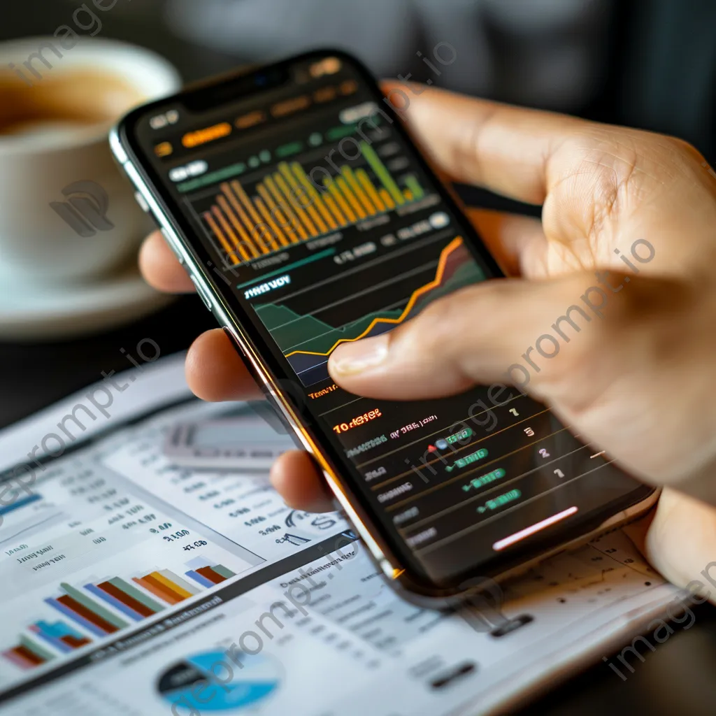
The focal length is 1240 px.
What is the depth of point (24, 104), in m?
0.33
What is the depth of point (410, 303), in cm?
28.6
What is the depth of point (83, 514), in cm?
27.3
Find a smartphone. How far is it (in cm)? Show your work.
Position in the image: (360, 269)
Edges: (205, 84), (528, 566)
Size in the image = sqrt((528 - 205)^2 + (566 - 84)^2) = 580 px
Actual size ≈ 13.2 cm
Distance = focal length * actual size / size in the image = 1240 * 13.2 / 580 = 28.2 cm
